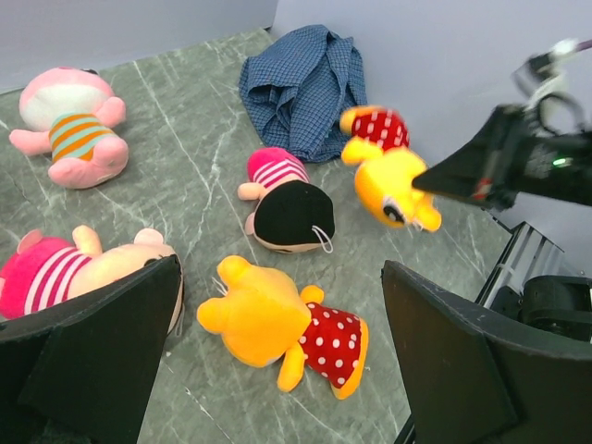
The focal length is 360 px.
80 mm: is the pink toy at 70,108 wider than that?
yep

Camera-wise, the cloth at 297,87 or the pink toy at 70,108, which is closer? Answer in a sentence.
Between the pink toy at 70,108 and the cloth at 297,87, the nearer to the camera turns out to be the pink toy.

